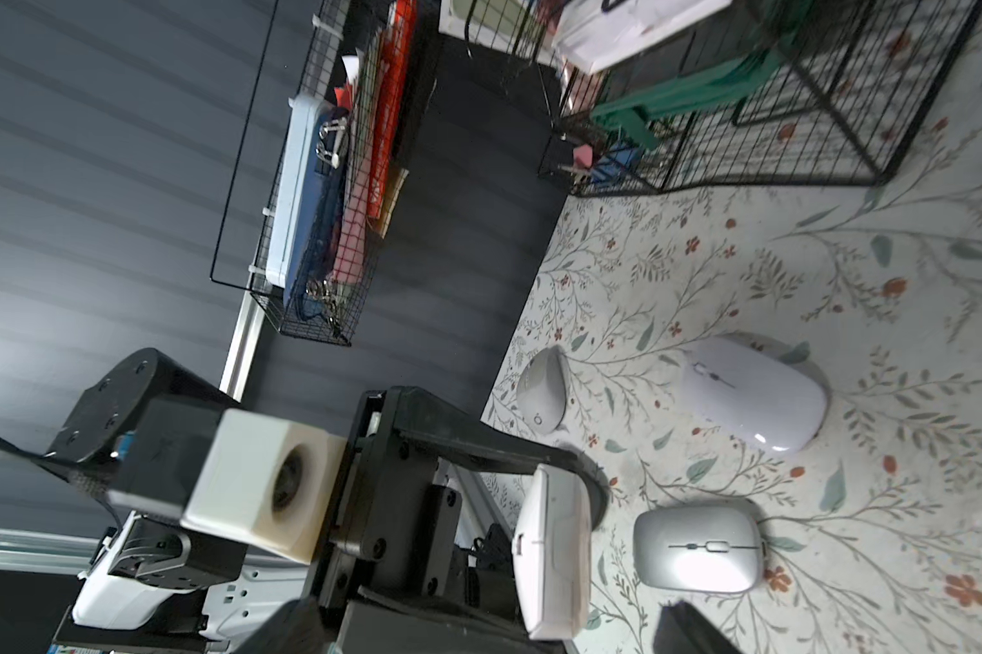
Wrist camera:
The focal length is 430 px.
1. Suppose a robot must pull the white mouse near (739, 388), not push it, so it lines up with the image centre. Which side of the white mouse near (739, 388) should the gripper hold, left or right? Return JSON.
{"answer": "left"}
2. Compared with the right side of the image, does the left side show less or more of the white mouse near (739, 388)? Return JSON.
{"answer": "less"}
